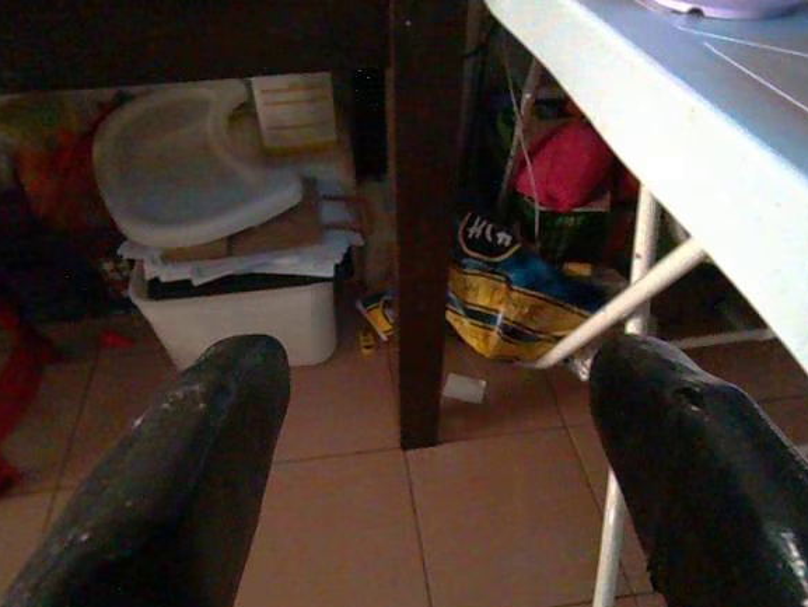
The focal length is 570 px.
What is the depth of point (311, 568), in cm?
79.8
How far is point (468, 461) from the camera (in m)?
0.90
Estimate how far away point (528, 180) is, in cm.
93.3
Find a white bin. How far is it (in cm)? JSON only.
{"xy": [296, 316], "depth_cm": 91.8}
